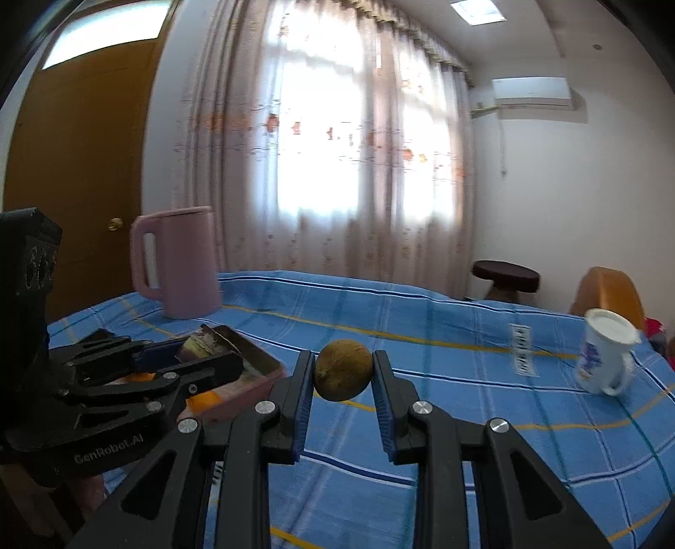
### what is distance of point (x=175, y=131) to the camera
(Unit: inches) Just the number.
29.2

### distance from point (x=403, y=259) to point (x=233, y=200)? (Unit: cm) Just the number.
117.5

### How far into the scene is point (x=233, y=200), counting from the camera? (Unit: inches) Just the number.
39.9

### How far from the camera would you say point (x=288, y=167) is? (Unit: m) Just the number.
1.117

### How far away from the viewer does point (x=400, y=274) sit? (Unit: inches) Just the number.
69.0

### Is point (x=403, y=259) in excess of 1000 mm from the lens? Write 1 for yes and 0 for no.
1

